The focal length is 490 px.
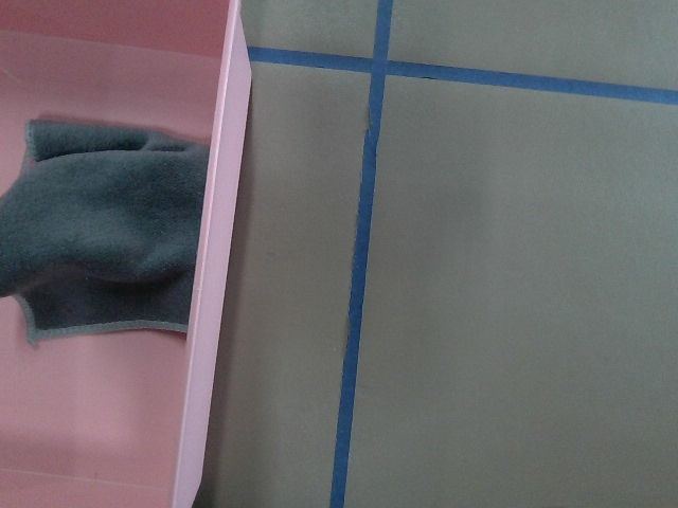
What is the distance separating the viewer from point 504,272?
35.1 centimetres

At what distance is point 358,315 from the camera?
0.348 m

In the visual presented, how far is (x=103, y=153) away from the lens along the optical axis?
313 mm

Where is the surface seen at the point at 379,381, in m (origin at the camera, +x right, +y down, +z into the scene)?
(0.028, 0.092, 0.349)

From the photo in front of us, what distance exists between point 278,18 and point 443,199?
17.4cm

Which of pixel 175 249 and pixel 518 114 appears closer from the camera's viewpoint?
pixel 175 249

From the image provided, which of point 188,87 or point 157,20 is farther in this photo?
point 188,87

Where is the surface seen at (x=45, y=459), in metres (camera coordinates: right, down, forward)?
(-0.207, 0.146, 0.342)

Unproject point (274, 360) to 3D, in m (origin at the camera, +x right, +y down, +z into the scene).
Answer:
(-0.046, 0.077, 0.347)

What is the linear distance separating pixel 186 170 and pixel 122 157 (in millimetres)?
42

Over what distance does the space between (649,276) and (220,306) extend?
0.306 meters

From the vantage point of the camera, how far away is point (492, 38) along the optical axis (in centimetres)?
35.0

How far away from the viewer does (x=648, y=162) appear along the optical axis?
35.3 centimetres

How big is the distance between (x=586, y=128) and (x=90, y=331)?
38.1 cm

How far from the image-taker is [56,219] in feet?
0.989

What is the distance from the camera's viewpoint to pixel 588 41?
35.2cm

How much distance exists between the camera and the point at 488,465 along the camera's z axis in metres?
0.350

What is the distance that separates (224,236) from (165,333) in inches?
3.62

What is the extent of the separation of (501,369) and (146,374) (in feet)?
0.826

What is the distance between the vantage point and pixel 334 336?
348 mm
